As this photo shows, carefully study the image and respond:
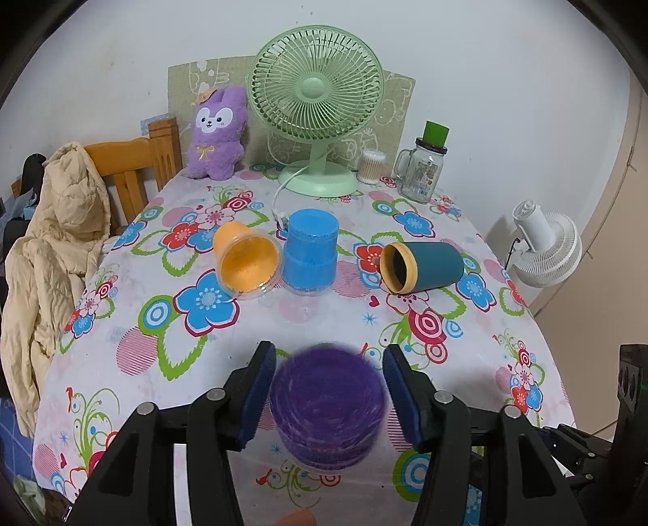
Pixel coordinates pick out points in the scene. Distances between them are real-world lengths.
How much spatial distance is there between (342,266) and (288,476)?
258 mm

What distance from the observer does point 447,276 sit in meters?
0.301

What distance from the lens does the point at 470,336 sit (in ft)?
0.905

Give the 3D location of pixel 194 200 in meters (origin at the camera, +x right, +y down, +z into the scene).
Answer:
(-0.254, -0.157, 0.412)

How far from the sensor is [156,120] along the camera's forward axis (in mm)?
421

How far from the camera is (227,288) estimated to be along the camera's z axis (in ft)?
0.854

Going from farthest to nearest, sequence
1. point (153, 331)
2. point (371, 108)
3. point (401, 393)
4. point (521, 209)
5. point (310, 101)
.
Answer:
point (521, 209)
point (371, 108)
point (310, 101)
point (153, 331)
point (401, 393)

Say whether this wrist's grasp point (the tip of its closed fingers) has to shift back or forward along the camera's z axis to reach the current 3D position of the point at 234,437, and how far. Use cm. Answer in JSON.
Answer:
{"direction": "back", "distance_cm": 6.9}

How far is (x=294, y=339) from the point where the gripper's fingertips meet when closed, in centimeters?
12.5

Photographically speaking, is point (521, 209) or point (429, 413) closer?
point (429, 413)

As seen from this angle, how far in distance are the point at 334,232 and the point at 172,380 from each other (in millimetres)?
220

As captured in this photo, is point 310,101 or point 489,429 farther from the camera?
point 310,101

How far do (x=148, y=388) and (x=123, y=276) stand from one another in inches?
7.13

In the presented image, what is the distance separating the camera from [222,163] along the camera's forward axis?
45.8 centimetres

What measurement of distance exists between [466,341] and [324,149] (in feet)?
1.415

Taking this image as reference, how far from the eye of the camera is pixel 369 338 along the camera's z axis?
0.261 metres

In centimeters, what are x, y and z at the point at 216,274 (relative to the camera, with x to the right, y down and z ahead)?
(-11.2, -0.8, 23.8)

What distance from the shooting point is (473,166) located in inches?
23.05

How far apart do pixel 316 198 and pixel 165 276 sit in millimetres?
307

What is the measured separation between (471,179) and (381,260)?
0.547 m

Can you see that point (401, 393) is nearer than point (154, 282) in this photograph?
Yes

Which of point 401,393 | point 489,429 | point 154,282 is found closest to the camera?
point 489,429

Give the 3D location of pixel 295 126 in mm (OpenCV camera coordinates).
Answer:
(-50, -254, 344)

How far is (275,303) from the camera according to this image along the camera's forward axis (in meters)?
0.276

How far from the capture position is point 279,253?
0.275 meters

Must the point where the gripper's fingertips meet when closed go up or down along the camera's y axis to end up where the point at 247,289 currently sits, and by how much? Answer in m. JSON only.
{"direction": "up", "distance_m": 0.027}

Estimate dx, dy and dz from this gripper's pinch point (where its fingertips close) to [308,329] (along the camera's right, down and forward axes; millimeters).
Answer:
(-19, 15, 128)
